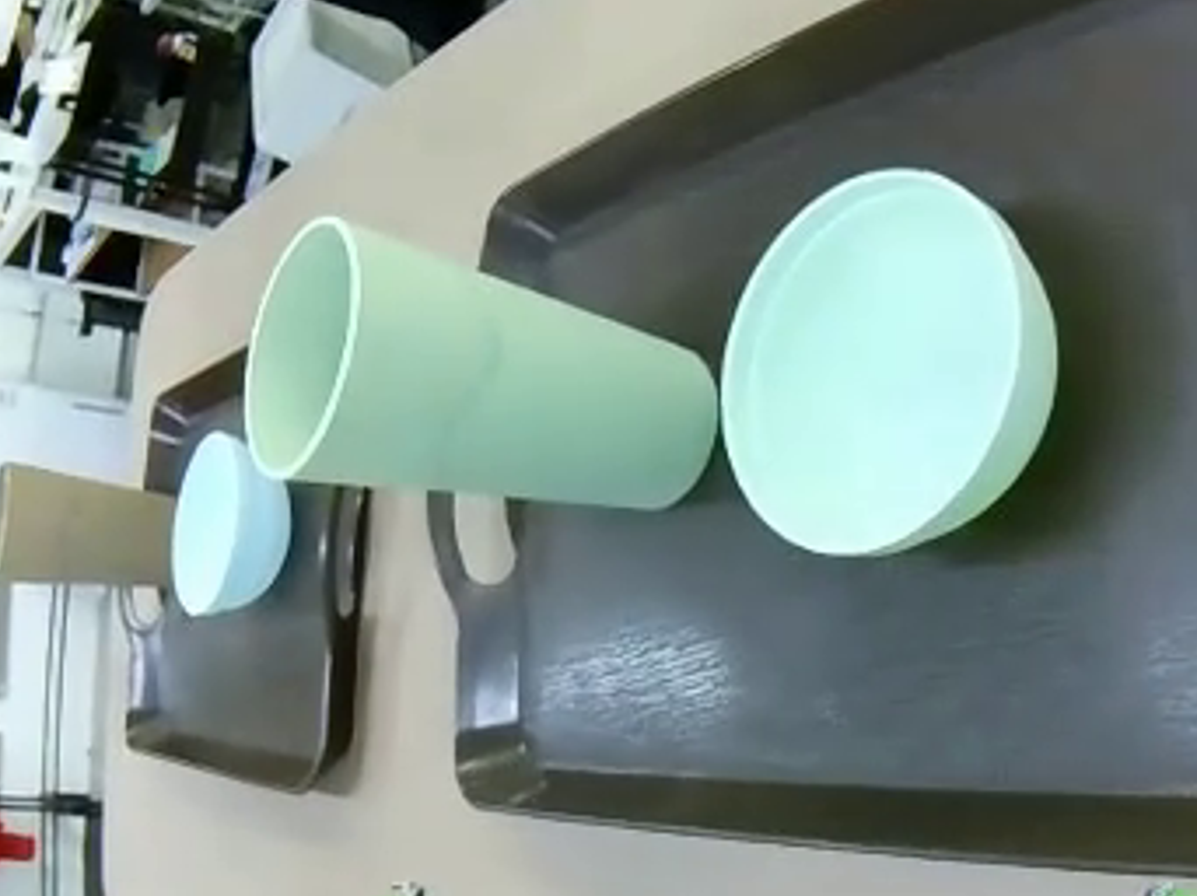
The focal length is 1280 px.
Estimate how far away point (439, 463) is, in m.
0.408
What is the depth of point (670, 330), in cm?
51.2
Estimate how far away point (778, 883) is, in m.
0.444
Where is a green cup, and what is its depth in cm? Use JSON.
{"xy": [477, 393], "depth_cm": 39.9}
